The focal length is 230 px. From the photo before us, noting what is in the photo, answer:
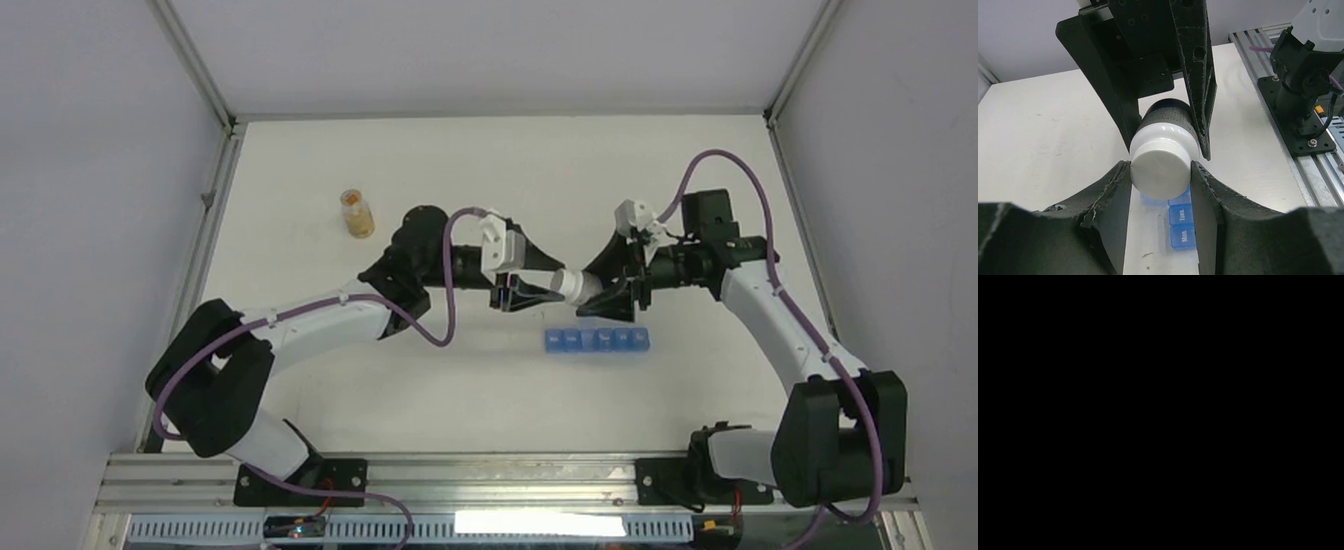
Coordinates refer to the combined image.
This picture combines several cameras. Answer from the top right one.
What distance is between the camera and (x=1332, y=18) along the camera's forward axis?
0.27 m

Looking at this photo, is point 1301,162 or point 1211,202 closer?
point 1211,202

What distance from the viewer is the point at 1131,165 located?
0.14m

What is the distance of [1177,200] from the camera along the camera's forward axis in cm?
33.2

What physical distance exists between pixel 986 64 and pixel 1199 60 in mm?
760

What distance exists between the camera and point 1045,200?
0.39m

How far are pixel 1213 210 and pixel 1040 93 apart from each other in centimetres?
62.4

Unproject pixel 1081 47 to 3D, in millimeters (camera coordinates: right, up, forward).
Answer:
(-55, 63, 153)

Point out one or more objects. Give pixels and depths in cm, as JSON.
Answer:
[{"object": "white cap", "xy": [1162, 168], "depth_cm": 13.9}]

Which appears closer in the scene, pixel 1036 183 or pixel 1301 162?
pixel 1301 162

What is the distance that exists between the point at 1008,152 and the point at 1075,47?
429 mm

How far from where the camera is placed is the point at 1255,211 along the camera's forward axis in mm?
69

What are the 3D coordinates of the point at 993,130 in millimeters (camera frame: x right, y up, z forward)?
(-398, 22, 527)

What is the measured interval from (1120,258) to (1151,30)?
0.15 meters

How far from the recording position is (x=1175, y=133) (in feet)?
0.49

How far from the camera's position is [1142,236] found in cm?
32.7

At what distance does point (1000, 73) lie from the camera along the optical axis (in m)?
0.68

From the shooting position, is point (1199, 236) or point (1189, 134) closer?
point (1199, 236)
